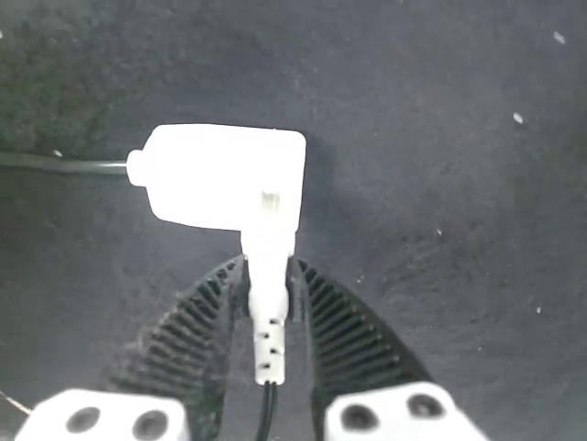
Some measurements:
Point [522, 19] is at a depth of 11 centimetres.
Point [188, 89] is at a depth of 13 centimetres.
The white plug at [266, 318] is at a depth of 13 centimetres.
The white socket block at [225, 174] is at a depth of 12 centimetres.
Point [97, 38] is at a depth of 12 centimetres.
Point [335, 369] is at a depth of 9 centimetres.
